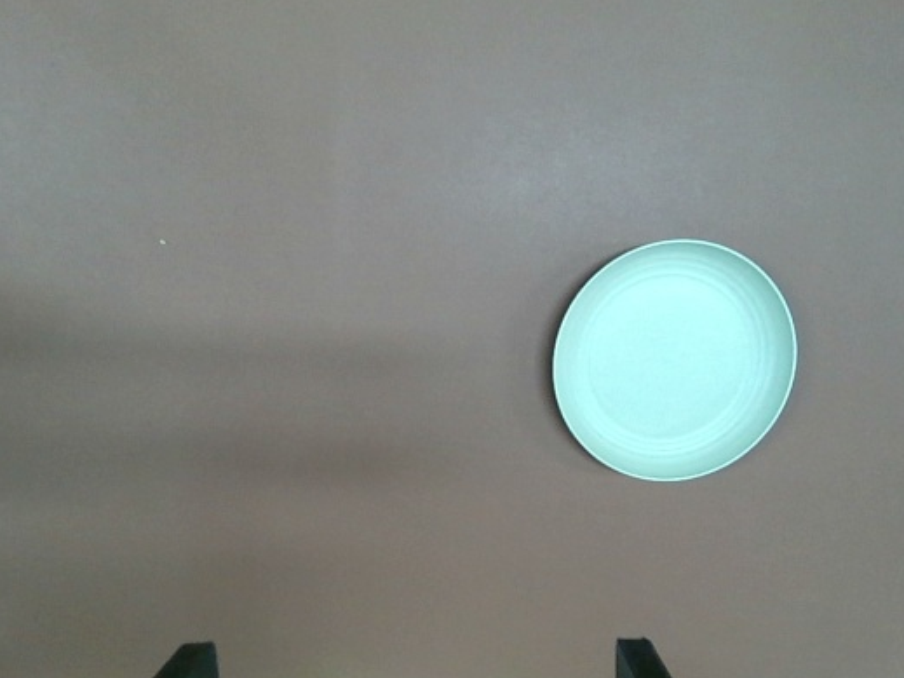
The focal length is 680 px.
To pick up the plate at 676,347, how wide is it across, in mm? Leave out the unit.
224
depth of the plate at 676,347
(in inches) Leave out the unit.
25
